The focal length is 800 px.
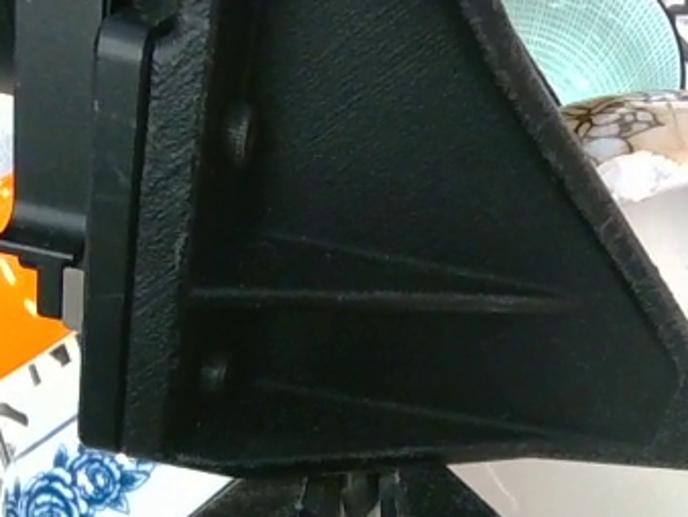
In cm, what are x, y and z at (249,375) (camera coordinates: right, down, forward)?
(-1.1, 1.4, 9.7)

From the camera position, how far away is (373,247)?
0.305 feet

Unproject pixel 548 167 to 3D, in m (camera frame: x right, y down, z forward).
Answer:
(0.023, -0.010, 0.088)

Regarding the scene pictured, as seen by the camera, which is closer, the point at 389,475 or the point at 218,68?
the point at 218,68

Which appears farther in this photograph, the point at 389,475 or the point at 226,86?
the point at 389,475

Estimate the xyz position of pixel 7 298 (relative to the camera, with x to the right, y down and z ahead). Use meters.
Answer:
(-0.113, 0.014, 0.277)

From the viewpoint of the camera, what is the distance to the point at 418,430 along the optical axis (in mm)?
102

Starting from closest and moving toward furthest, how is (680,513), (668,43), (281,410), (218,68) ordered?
(218,68), (281,410), (680,513), (668,43)

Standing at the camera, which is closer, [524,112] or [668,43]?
[524,112]

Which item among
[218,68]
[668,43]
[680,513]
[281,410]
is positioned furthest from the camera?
[668,43]

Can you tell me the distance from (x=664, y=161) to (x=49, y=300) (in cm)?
8.3

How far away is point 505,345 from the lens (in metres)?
0.098

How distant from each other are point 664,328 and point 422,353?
31 mm

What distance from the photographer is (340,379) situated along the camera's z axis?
0.325 ft

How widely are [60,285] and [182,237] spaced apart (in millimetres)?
30

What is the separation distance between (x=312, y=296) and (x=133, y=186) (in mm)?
23

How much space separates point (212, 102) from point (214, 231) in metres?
0.015

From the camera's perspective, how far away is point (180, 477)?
232mm

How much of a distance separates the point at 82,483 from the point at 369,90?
0.188 metres

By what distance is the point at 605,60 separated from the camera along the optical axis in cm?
29.6

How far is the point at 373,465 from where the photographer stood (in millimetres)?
102

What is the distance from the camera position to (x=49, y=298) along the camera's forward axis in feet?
0.338

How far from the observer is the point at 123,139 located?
7.6 cm
